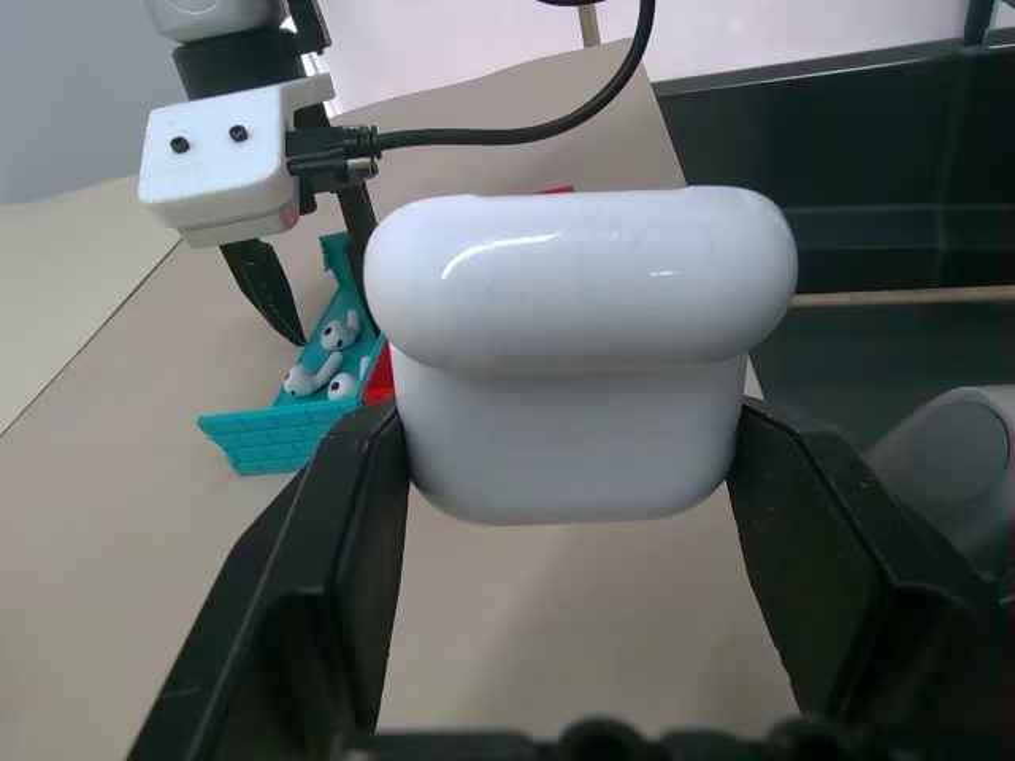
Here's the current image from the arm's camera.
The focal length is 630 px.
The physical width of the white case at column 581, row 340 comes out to 0.045 metres.
